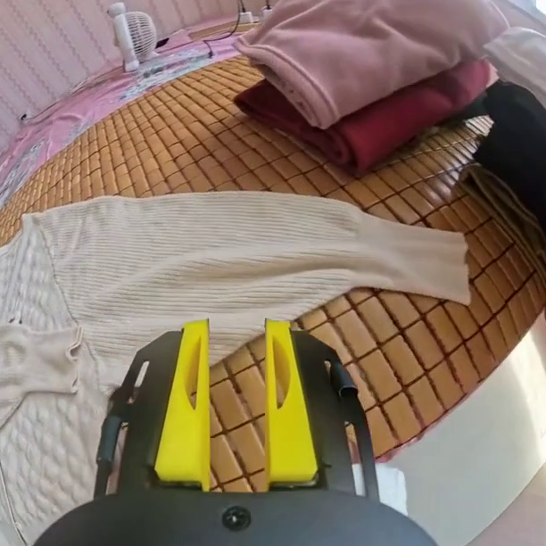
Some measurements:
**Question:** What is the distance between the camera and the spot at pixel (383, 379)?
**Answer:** Its depth is about 16.6 centimeters.

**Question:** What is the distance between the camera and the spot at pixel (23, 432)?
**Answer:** Its depth is about 14.5 centimeters.

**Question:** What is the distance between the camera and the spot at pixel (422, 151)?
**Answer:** Its depth is about 27.2 centimeters.

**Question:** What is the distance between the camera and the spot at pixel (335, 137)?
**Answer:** Its depth is about 22.6 centimeters.

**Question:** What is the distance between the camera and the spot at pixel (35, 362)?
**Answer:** Its depth is about 18.6 centimeters.

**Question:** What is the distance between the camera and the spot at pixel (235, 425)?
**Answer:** Its depth is about 15.8 centimeters.

